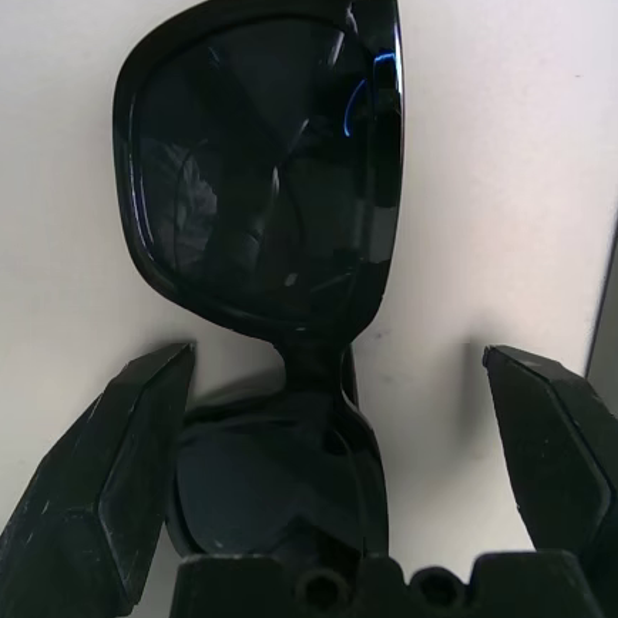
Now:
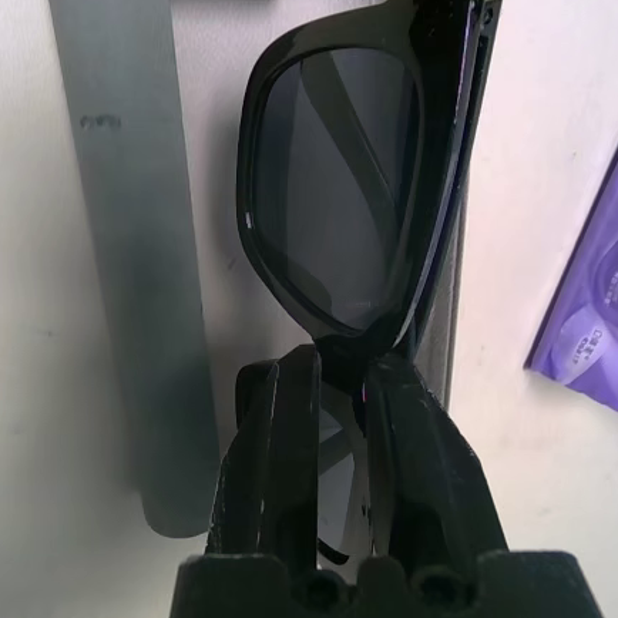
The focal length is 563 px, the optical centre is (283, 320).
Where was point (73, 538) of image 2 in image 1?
hidden
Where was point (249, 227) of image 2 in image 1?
moved
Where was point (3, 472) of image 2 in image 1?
[466, 496]
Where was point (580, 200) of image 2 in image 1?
out of view
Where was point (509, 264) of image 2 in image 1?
out of view
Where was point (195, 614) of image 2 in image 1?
on the gripper
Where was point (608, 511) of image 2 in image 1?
out of view
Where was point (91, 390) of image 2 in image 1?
hidden
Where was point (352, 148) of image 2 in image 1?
moved
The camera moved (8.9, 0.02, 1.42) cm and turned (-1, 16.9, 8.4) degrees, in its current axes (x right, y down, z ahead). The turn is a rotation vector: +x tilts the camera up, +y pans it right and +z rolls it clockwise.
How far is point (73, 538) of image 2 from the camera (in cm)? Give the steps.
Same point in image 1: hidden, so can't triangulate
Depth ≈ 17.5 cm
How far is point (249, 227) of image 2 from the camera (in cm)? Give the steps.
Same point in image 1: it moved, so can't triangulate
Depth ≈ 13.7 cm
